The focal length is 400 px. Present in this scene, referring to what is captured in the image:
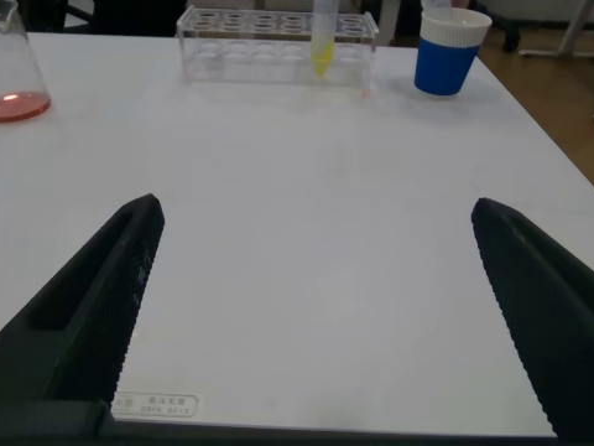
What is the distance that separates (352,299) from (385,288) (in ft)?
0.089

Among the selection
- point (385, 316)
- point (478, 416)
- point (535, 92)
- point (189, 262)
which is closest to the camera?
point (478, 416)

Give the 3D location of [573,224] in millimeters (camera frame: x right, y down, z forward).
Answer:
(238, 2, 349)

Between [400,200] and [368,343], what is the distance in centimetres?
15.4

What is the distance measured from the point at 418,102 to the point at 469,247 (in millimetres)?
249

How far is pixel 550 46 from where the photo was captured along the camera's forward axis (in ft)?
9.740

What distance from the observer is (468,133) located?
455 millimetres

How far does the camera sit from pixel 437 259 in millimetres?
313

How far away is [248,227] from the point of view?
330 millimetres

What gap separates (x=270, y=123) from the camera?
1.487 ft

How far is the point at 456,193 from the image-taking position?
375mm

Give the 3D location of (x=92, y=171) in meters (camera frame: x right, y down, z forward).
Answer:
(-0.194, -0.049, 0.375)

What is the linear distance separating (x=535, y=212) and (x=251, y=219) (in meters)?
0.251

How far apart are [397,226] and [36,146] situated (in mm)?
363

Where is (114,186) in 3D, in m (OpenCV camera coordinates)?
(-0.165, -0.033, 0.359)

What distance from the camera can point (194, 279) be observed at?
286 millimetres

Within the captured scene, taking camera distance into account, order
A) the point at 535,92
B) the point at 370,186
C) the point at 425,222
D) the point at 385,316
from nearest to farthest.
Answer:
the point at 385,316
the point at 425,222
the point at 370,186
the point at 535,92

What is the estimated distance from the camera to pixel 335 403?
0.227 metres

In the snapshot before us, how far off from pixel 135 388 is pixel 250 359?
67 millimetres

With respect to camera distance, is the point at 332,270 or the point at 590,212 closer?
the point at 332,270

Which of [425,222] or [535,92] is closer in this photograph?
[425,222]

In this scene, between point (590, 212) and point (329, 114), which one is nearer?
point (590, 212)

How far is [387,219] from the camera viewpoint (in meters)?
0.344
